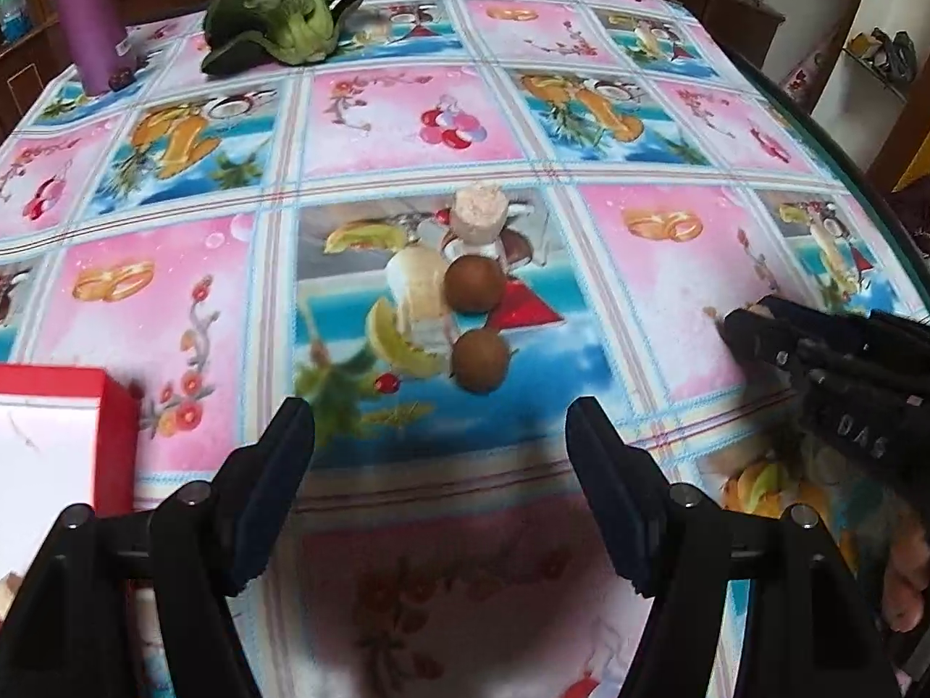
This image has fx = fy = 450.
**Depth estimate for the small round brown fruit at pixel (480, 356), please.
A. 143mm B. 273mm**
A

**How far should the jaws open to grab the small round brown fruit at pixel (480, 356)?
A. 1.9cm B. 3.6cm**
A

